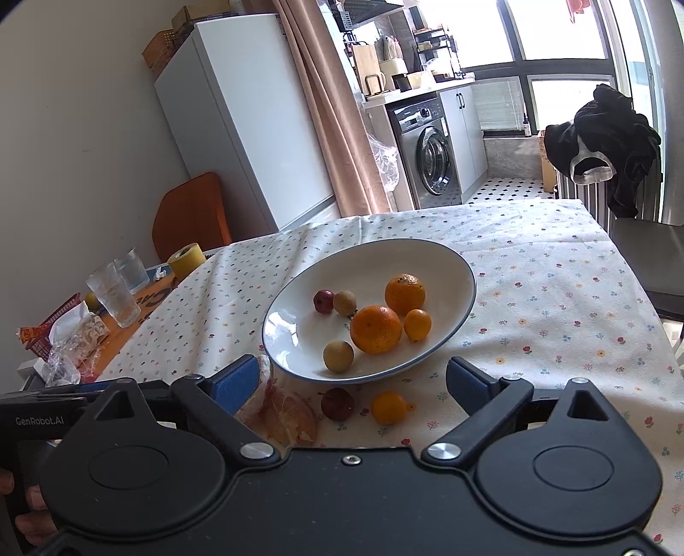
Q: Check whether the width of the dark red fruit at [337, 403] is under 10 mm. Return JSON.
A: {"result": false}
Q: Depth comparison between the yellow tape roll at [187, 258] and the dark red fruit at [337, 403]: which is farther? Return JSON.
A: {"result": "yellow tape roll"}
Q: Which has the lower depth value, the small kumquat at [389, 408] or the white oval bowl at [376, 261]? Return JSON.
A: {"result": "small kumquat"}
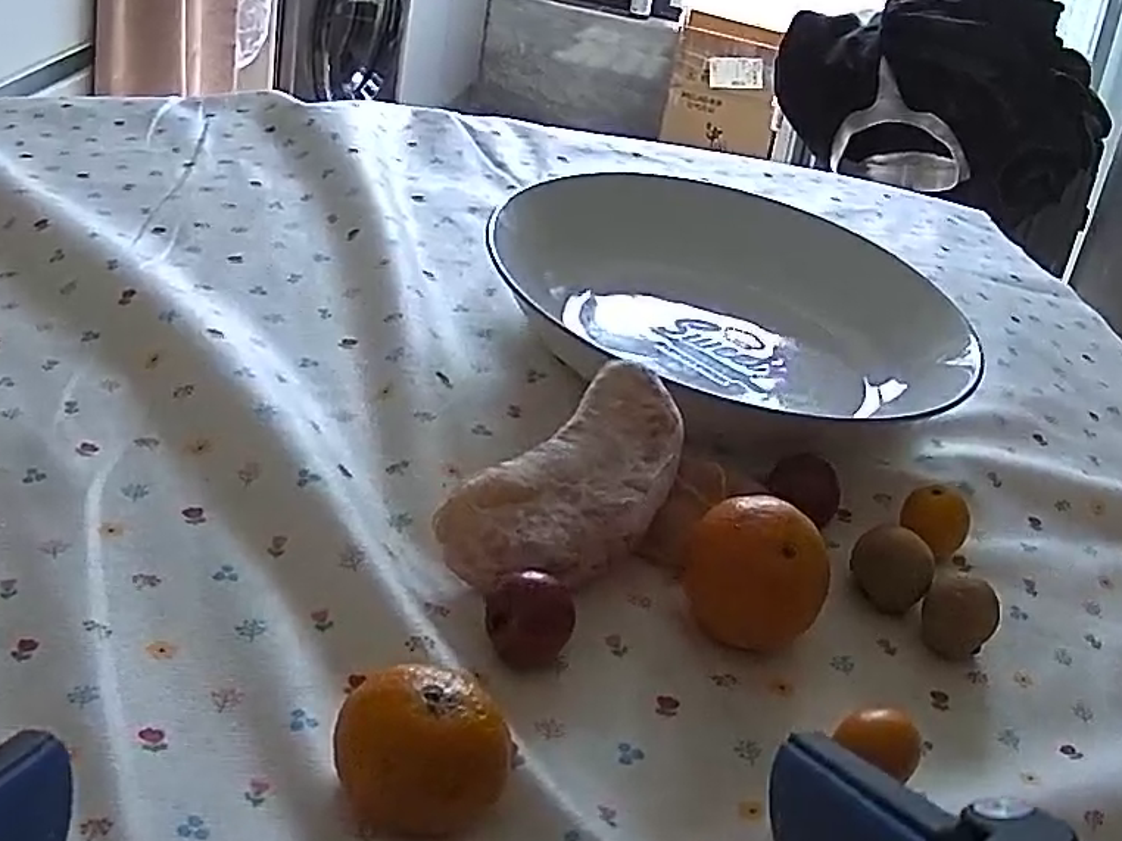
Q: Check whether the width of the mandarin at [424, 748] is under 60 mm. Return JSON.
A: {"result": true}
